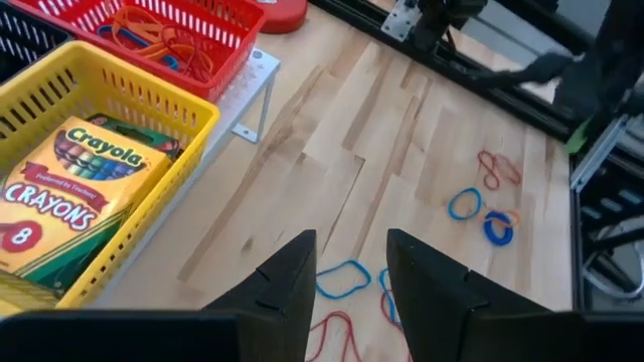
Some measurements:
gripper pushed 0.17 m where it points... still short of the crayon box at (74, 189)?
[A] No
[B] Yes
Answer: A
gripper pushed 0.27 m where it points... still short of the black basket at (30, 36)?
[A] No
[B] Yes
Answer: A
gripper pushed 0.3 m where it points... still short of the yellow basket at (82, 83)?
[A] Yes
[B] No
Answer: B
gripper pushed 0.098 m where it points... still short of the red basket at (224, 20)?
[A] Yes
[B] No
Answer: A
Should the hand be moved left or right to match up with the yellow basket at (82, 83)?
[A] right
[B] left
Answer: B
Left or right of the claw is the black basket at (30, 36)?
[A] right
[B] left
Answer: B
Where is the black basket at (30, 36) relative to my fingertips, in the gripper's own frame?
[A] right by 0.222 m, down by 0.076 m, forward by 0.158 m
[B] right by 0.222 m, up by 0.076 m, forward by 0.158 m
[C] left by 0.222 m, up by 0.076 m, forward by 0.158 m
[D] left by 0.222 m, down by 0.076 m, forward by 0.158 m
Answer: C
